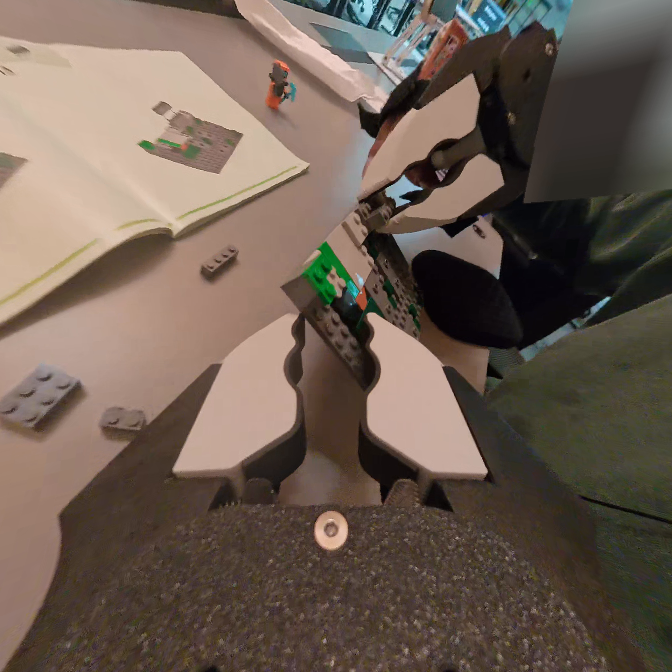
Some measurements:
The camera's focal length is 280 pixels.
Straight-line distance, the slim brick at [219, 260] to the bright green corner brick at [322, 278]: 111 millimeters.
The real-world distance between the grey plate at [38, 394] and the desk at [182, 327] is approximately 70 millimeters.
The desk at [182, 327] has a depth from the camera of 175 millimeters.
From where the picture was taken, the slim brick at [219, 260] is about 200 millimeters away.
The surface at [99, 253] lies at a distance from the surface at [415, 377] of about 175 millimeters.
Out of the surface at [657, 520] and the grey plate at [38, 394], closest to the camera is the grey plate at [38, 394].
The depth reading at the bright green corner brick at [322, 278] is 124 millimeters.
